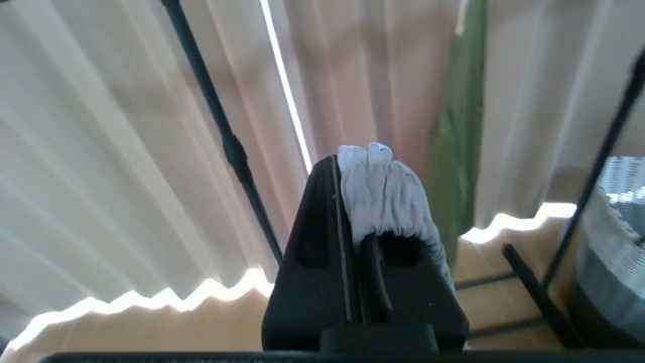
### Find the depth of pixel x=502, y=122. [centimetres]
The estimated depth of pixel x=502, y=122 from the camera is 80.3 centimetres.

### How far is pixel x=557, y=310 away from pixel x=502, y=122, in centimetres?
The distance from pixel x=557, y=310 to pixel x=502, y=122 is 57.3 centimetres.

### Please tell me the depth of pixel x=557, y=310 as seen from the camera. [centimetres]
Pixel x=557, y=310 sits 91.7 centimetres from the camera.

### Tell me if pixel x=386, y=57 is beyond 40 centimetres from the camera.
Yes.

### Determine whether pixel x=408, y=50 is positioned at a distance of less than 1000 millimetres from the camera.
Yes.

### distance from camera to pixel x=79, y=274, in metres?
Pixel x=79, y=274 sits 1.008 metres from the camera.

